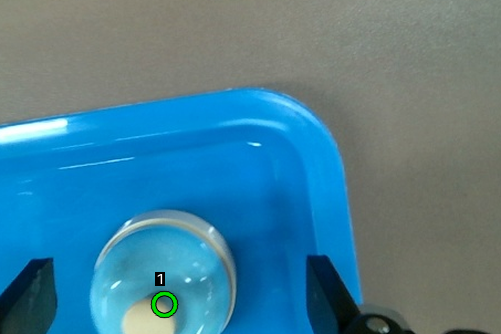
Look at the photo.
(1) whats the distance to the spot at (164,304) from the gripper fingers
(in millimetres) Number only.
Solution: 15
